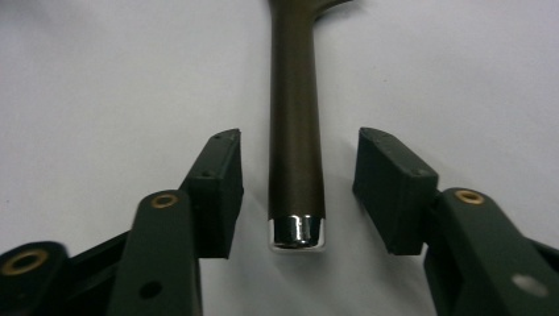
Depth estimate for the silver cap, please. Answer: 8.6 cm
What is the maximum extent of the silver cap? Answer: 1.6 cm
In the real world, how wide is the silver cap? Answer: 1.0 cm
